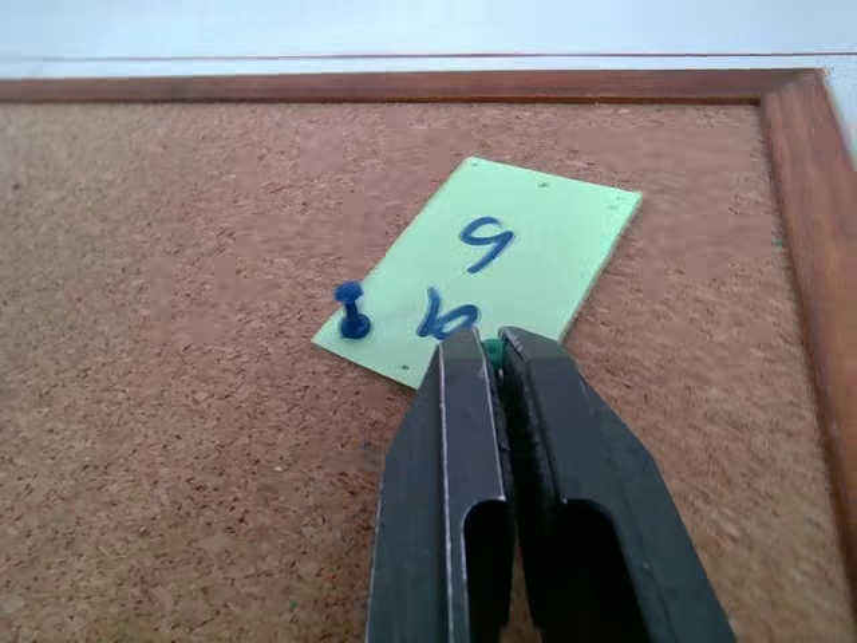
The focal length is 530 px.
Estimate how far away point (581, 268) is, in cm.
12.8
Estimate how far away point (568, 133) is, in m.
0.17
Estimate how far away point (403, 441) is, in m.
0.07
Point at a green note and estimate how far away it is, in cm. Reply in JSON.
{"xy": [506, 248], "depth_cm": 13.6}
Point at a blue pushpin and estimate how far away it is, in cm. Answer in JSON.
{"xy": [355, 327], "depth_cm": 12.5}
